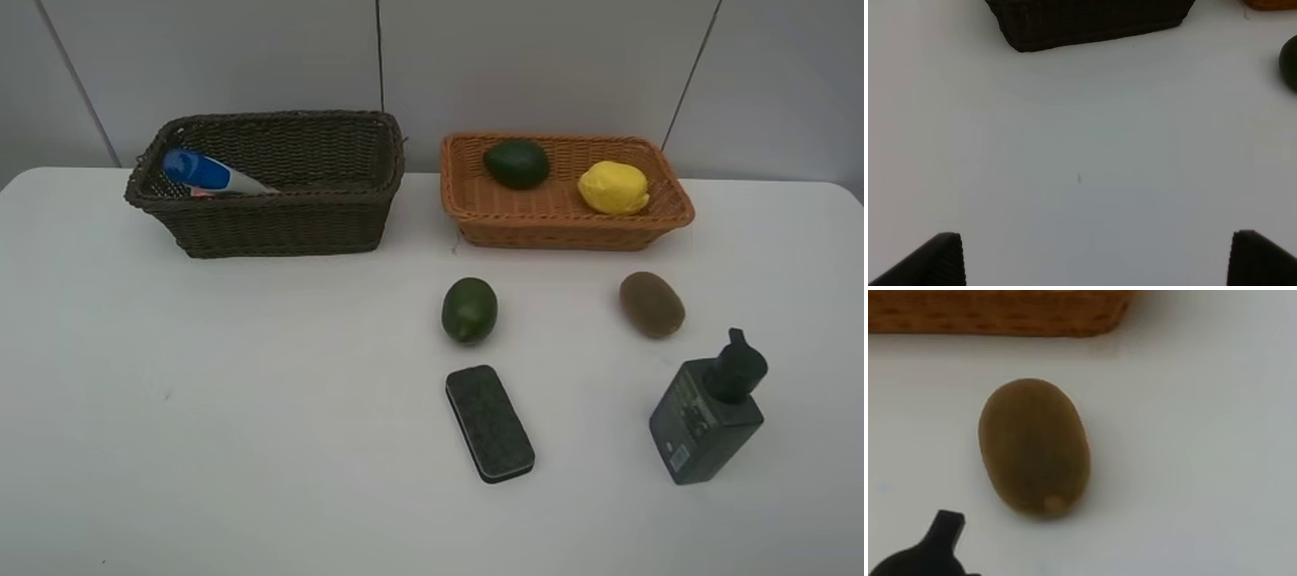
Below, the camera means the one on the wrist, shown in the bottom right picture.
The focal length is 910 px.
camera to the kiwi at 1032,447 distance pls
Answer in inches. No need to be exact. Answer in a sentence. Answer: The distance between the lens and the kiwi at 1032,447 is 18 inches.
Does the kiwi at 1032,447 fit in 1.4 inches of space side to side? Answer: No.
